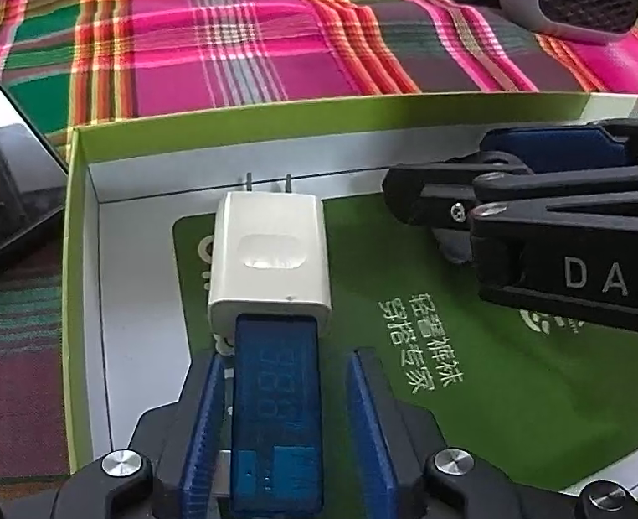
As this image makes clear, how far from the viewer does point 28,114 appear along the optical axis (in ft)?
0.570

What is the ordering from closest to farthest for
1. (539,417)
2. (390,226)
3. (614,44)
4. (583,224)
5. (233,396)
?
(583,224)
(233,396)
(539,417)
(390,226)
(614,44)

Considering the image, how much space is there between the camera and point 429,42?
26.0 centimetres

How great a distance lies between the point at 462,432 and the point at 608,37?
0.977 feet

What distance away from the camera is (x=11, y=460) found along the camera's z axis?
0.114m

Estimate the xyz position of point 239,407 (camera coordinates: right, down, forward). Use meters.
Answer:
(-0.018, 0.035, 0.117)

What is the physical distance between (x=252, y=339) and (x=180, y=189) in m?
0.068

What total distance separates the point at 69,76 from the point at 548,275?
209mm

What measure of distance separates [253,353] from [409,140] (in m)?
0.101

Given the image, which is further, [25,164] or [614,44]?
[614,44]

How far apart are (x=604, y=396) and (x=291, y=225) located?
117 mm

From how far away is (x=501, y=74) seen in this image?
9.95 inches

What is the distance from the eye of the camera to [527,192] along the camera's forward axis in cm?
10.6

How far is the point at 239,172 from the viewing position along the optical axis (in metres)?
0.171

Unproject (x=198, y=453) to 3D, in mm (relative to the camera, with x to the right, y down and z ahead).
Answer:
(-21, 35, 85)

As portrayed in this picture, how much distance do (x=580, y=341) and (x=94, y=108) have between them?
20.6cm

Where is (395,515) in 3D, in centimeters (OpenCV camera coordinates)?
(1.2, 4.0, 7.3)

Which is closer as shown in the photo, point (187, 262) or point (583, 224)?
point (583, 224)

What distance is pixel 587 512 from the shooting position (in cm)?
6.6

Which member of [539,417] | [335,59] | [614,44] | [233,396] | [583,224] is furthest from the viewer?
[614,44]

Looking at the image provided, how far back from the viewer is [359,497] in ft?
0.403

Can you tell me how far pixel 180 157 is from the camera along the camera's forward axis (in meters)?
0.160

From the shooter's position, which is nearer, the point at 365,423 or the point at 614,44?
the point at 365,423
